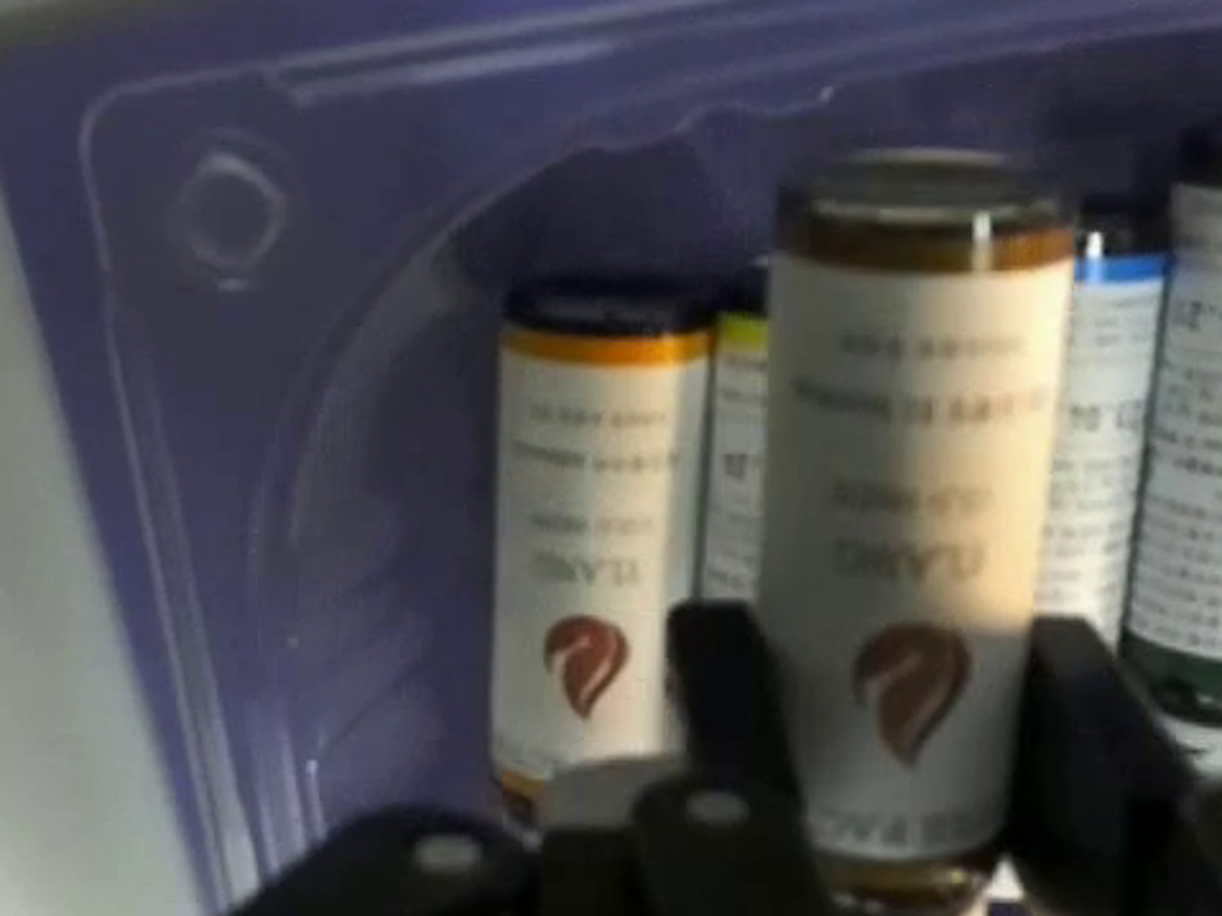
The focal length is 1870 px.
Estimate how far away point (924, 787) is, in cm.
16.9
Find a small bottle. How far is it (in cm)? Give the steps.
Pixel: (914, 468)
Endpoints: (758, 579), (1035, 609)
Apparent size = sqrt((1035 - 758)^2 + (609 - 579)^2) = 279 px
Physical size: about 2.5 cm
Depth = focal length * physical size / apparent size = 1870 * 2.5 / 279 = 16.8 cm
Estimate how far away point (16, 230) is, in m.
0.24
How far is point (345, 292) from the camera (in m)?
0.23
